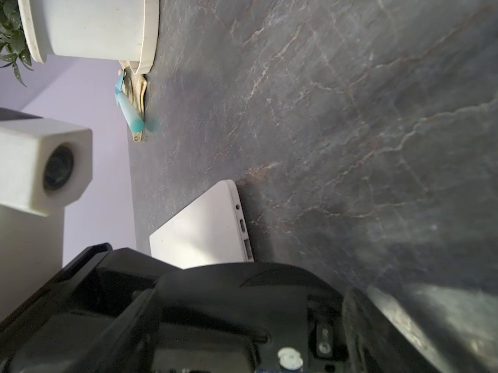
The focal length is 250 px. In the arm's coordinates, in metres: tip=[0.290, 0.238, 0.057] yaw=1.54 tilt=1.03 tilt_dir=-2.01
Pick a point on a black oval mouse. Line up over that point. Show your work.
Black oval mouse: at (258, 293)
Going straight down, the gripper lands at: (252, 305)
Error right in the image ≈ 0.002 m
Error up in the image ≈ 0.004 m
Image right, in the arm's axes = (cos(yaw), sin(yaw)) = (cos(1.54), sin(1.54)) = (0.031, 1.000)
Image up, in the arm's axes = (-sin(yaw), cos(yaw)) = (-1.000, 0.031)
Move = error right × image right + error up × image up = 0.002 × (0.031, 1.000) + 0.004 × (-1.000, 0.031) = (-0.004, 0.002) m
Target = tip + move = (0.290, 0.238) + (-0.004, 0.002) = (0.286, 0.240) m
Length of the move = √((-0.004)² + 0.002²) = 0.004 m
Already lined up (within 0.02 m)? 0.004 < 0.02, so yes
